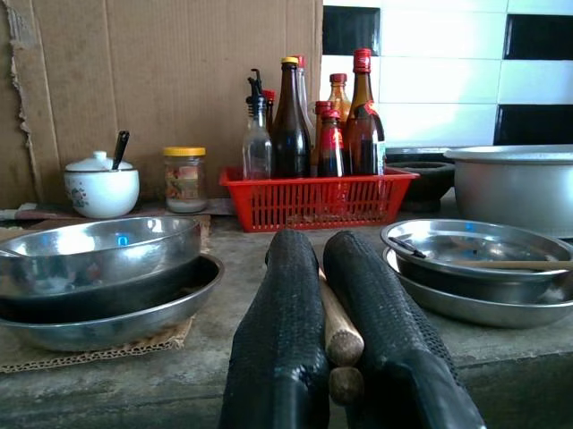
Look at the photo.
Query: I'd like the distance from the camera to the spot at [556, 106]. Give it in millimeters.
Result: 839 millimeters from the camera.
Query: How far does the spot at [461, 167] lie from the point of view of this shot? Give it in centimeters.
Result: Depth: 54.8 centimeters.
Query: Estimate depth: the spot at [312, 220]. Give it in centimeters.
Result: The spot at [312, 220] sits about 55.9 centimeters away.
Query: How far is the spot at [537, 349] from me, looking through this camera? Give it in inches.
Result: Depth: 9.9 inches.
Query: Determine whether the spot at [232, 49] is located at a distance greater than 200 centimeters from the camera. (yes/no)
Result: No
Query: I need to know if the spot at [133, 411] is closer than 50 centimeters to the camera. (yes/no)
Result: Yes
